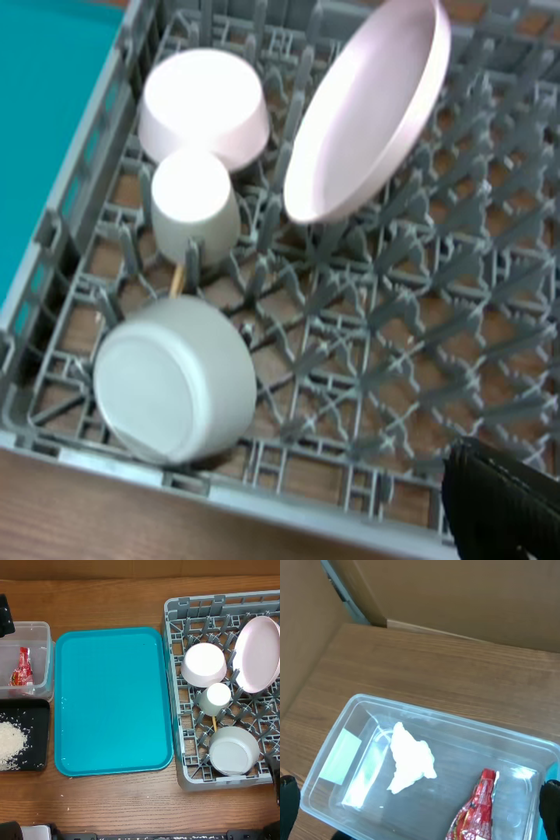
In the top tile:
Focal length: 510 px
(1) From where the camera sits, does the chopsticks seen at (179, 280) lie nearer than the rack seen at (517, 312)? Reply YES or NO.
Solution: YES
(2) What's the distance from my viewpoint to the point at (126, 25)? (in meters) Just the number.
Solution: 0.425
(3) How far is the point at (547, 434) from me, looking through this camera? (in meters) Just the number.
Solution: 0.436
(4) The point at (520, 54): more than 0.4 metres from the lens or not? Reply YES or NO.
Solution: YES
